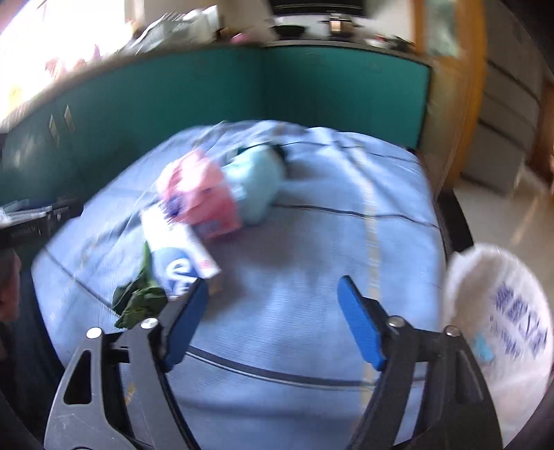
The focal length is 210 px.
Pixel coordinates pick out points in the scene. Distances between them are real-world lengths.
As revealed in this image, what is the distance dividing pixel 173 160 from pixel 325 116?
1485 mm

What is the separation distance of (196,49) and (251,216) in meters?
1.08

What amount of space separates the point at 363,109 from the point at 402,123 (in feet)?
1.07

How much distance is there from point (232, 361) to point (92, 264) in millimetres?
207

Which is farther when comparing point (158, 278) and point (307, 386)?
point (158, 278)

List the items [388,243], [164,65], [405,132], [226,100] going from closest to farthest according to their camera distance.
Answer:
[388,243] → [164,65] → [226,100] → [405,132]

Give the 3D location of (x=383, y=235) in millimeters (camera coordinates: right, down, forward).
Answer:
(111, 11, 196)

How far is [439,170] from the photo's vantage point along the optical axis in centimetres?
93.0

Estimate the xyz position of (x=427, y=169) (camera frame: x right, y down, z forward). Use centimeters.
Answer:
(102.9, -37.3, 112.5)

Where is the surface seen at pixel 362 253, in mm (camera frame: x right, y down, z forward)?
(81, 27, 184)

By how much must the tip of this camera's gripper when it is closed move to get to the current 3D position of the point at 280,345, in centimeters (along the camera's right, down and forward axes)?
(0.3, 4.8, 0.2)

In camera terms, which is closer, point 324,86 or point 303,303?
point 303,303

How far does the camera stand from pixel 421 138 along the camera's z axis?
1.25 m

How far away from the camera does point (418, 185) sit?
0.830ft

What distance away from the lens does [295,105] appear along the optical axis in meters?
1.51

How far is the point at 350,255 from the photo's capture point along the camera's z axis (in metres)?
0.18

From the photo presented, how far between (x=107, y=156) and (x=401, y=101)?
1.77 metres

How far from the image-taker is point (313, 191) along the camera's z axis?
25.4 centimetres

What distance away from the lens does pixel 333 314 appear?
0.15 metres

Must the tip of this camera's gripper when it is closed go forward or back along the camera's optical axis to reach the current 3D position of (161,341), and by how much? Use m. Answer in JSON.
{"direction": "back", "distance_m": 0.067}

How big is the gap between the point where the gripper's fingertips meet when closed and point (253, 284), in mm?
45

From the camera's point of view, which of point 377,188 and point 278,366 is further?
point 377,188

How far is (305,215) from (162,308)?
16.3 centimetres

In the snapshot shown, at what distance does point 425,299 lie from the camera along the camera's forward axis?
0.14 metres

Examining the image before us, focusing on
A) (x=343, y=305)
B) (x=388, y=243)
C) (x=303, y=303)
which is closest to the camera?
(x=343, y=305)

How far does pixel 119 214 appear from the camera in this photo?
25.3 cm

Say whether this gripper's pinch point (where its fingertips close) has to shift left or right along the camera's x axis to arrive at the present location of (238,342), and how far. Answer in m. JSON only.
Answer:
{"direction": "left", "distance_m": 0.027}
